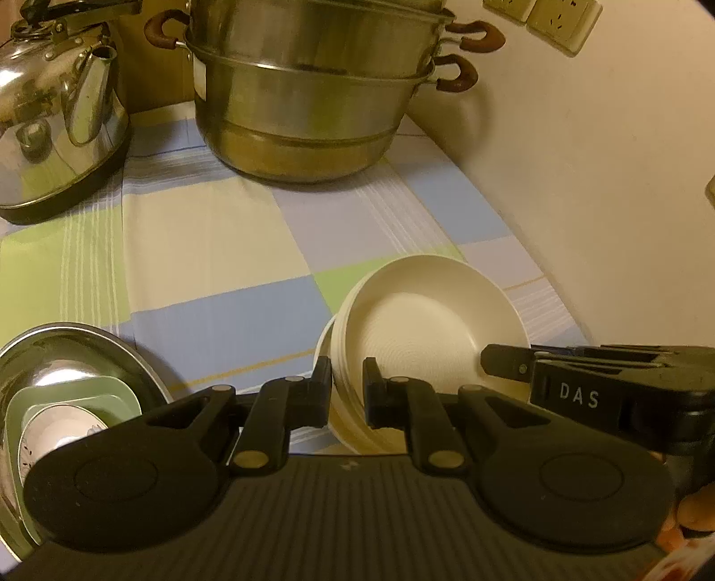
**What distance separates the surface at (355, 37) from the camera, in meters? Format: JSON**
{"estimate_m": 0.224}

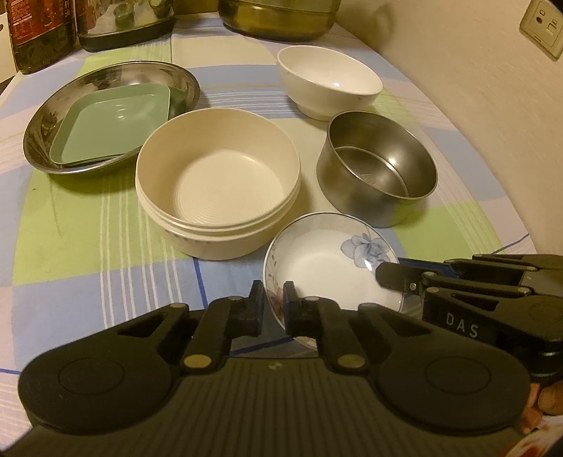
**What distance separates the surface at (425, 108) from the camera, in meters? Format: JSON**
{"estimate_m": 0.388}

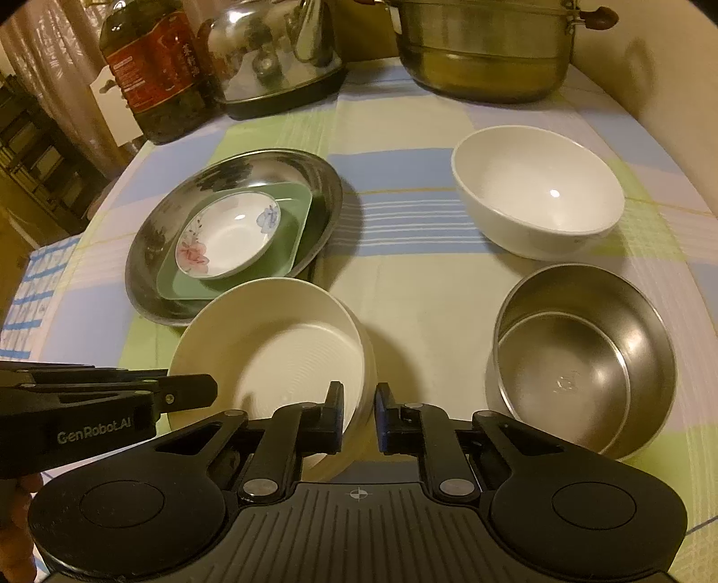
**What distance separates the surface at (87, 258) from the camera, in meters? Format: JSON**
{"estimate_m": 0.346}

